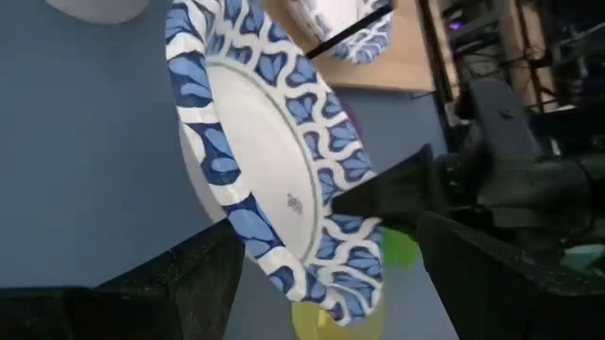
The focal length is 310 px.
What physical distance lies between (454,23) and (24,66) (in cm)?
274.9

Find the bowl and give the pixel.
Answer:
(275, 170)

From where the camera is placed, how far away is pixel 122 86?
24.7 centimetres

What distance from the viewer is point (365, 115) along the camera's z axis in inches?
19.15

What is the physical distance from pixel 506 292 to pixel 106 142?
26.3 centimetres

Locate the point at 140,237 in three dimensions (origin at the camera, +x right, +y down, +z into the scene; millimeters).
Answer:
(-131, 51, 241)

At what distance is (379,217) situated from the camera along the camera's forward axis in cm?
21.3

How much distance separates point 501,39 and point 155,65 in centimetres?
200.9

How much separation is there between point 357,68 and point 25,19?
333mm

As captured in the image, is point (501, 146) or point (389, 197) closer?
point (501, 146)

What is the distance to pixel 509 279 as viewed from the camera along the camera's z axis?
65 mm

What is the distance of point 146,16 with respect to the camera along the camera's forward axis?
26.7 centimetres

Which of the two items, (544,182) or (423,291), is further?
(423,291)

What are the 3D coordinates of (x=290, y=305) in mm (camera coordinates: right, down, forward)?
(-16, 146, 337)

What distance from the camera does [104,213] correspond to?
0.742 ft

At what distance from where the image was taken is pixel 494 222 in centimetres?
16.4

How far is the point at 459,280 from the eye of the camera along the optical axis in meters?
0.083
